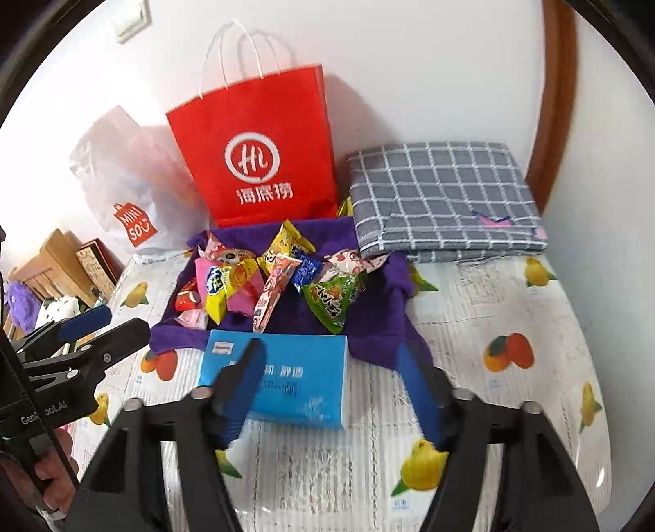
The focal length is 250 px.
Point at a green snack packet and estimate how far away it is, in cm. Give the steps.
Pixel: (330, 298)
Edge pixels: (330, 279), (343, 325)
Span in pixels = sqrt((343 - 330)**2 + (325 - 279)**2) = 48 px
Real span ~ 5.7 cm
Distance = focal length * real span / span in pixels = 250 * 5.7 / 48 = 29.7 cm
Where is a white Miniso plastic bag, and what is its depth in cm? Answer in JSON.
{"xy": [137, 183], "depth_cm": 29.8}
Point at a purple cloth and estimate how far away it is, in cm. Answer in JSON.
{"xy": [378, 324], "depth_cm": 28.7}
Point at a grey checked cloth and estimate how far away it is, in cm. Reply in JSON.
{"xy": [437, 202], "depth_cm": 36.4}
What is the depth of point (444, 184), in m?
0.386
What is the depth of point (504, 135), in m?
0.371
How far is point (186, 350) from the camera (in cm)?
31.0
